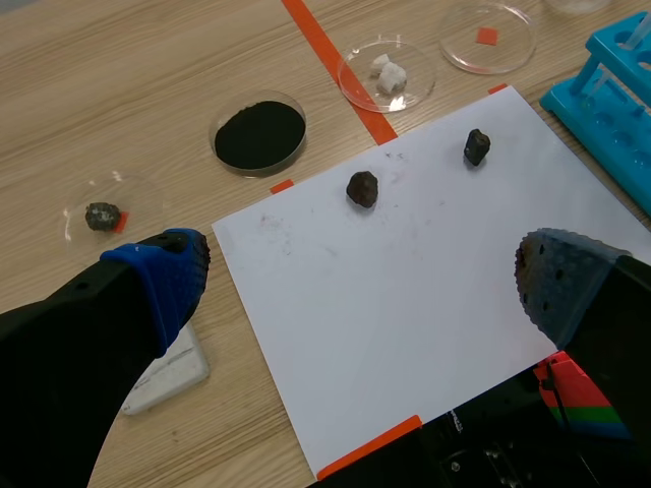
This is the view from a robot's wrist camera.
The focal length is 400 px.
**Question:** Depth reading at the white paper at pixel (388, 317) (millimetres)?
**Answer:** 293

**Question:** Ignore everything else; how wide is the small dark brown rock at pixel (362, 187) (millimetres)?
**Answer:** 25

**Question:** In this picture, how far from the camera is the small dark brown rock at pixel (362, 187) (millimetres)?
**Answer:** 316

